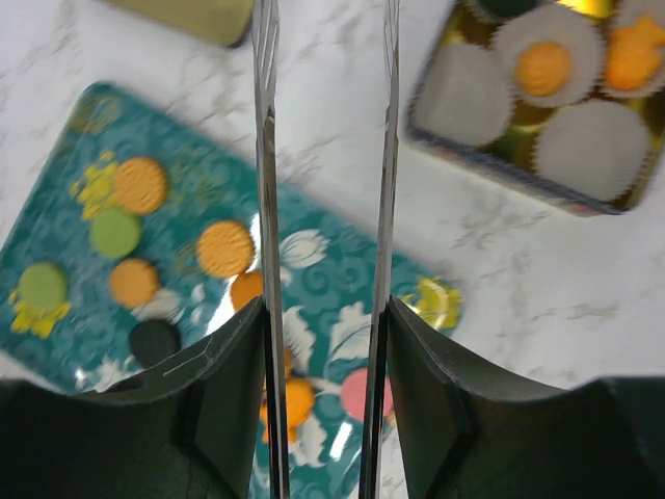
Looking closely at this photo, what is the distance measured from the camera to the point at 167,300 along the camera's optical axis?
14.16 inches

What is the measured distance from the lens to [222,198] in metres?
0.35

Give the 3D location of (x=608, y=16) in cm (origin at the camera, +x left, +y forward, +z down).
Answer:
(-20.3, 29.5, -17.2)

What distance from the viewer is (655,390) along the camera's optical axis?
0.03 meters

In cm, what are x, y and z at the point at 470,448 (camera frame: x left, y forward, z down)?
(-2.1, 6.1, 3.0)

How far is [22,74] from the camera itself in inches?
14.81

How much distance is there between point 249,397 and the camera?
11.0cm

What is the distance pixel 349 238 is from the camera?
34.0 cm

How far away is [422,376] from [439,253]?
25.7 cm

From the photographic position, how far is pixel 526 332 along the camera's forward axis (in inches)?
12.96

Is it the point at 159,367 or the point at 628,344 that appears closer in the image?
the point at 159,367

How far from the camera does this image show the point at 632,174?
0.29 metres

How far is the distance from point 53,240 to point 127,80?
16.2 cm

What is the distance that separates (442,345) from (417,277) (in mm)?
241

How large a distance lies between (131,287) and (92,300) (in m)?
0.05

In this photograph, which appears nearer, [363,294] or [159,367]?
[159,367]

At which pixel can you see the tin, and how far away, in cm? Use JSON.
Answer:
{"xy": [488, 166], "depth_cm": 29.1}

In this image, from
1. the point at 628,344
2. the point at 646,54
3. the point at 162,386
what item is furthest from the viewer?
the point at 628,344
